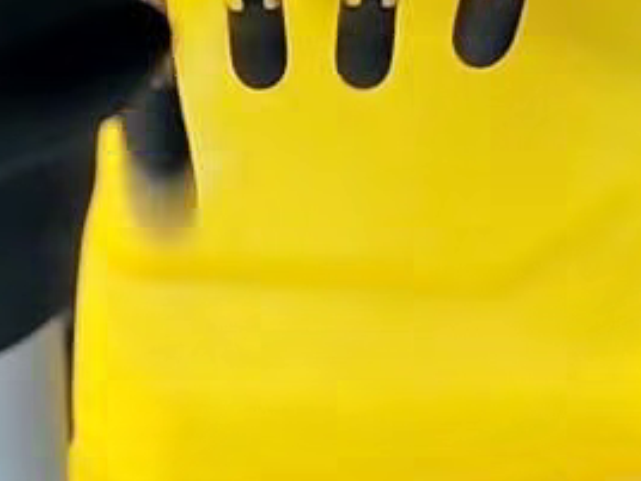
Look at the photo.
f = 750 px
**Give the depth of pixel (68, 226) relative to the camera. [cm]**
Around 7.0 cm

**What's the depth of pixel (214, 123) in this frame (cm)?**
Around 19.2 cm

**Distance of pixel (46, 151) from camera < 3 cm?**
No

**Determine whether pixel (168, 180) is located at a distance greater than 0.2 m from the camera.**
No

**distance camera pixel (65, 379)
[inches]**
Around 3.3 in

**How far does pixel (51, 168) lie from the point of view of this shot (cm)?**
Around 6.2 cm

